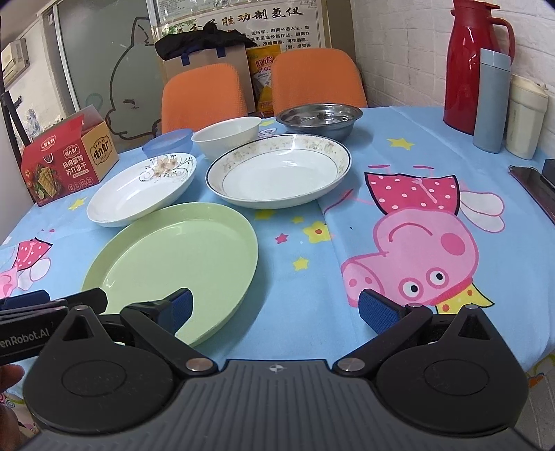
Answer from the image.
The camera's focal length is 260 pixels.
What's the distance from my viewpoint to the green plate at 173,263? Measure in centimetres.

23.4

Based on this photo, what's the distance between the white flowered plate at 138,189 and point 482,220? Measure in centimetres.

47.7

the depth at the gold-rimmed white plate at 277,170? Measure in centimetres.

34.3

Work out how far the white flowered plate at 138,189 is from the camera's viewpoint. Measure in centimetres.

37.4

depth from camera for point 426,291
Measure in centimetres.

17.1

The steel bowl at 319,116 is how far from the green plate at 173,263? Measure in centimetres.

35.3

